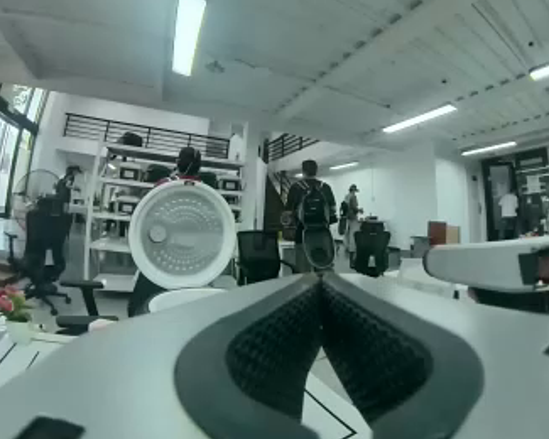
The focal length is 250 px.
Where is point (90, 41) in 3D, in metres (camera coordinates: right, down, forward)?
(-2.142, -1.781, 2.110)

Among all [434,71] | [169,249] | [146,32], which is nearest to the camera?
[169,249]

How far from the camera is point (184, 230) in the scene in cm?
65.4

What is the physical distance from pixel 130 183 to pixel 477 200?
6680 mm

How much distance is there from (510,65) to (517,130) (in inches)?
102.18

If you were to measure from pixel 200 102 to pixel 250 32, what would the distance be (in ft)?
6.13

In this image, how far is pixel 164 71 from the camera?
275.6 centimetres

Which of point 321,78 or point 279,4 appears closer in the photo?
point 279,4

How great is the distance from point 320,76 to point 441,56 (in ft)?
4.98

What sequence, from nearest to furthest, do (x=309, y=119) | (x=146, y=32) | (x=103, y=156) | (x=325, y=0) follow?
(x=325, y=0)
(x=146, y=32)
(x=103, y=156)
(x=309, y=119)

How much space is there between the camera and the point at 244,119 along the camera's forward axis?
401.2 cm

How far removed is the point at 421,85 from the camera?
8.865ft

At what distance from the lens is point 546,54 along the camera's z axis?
4.826ft

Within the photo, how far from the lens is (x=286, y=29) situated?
1.98 meters

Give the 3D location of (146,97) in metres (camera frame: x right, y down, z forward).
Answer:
(-1.948, -1.681, 3.324)

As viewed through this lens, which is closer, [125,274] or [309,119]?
[125,274]

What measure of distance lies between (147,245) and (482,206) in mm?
6617

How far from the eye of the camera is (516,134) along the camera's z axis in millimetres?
3523

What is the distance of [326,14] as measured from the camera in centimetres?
170.9

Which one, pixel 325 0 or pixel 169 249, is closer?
pixel 169 249

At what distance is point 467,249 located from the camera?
126 millimetres

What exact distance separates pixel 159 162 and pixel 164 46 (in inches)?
60.70

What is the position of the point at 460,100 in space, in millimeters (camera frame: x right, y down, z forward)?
(2837, -1713, 2944)
